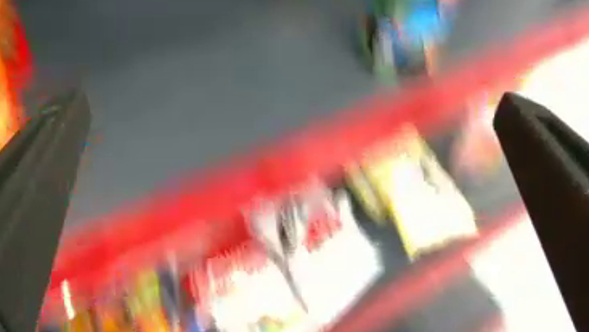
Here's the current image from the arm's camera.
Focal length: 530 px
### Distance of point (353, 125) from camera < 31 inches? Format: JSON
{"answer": true}

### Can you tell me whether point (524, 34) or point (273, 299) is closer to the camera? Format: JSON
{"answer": "point (524, 34)"}

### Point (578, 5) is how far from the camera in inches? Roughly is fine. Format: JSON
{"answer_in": 20}

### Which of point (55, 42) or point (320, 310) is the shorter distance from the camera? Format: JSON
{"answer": "point (55, 42)"}

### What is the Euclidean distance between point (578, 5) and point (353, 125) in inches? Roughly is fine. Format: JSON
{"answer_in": 11}

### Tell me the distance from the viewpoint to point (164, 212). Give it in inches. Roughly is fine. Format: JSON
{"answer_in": 13}

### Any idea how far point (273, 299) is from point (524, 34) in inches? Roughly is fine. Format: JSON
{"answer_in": 18}

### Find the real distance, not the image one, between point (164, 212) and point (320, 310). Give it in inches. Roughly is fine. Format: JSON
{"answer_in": 18}

